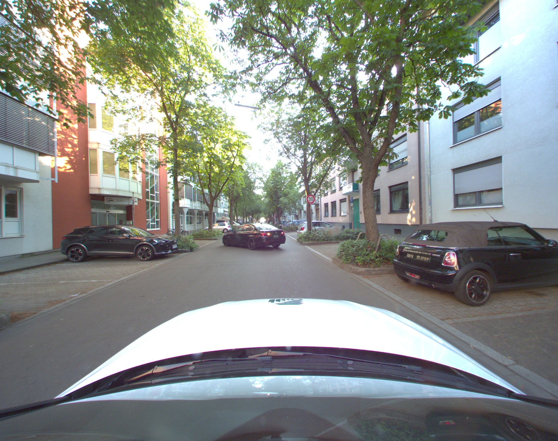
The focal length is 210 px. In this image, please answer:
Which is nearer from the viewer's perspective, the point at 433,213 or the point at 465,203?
the point at 465,203

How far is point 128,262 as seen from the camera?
28.3 ft

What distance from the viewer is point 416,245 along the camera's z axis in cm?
436

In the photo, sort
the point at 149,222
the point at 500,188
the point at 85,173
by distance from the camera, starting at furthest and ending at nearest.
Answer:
the point at 149,222
the point at 85,173
the point at 500,188

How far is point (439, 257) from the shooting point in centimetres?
383

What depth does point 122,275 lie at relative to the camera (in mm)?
6513

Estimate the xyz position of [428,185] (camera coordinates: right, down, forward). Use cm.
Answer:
(803, -182, 1154)

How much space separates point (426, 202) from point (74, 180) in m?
20.3

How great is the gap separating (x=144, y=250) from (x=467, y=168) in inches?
581

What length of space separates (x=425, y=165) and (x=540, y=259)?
29.5 feet

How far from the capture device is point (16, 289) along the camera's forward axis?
520 cm

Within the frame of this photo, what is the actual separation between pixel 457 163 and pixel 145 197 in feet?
76.0

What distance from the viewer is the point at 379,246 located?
6494 mm

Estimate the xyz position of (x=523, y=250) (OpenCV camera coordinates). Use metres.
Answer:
(4.45, 0.57, 3.86)

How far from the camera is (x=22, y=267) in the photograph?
7.25 meters

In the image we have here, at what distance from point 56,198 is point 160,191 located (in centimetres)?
1163

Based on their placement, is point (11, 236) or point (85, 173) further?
point (85, 173)

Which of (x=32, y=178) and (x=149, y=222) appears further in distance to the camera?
(x=149, y=222)

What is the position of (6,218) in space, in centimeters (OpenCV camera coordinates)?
(-1331, -4, 1004)

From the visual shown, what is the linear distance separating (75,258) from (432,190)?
17167mm

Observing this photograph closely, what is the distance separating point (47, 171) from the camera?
1038 centimetres

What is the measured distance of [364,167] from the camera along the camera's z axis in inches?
260

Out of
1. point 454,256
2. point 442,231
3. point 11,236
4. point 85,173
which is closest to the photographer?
point 454,256
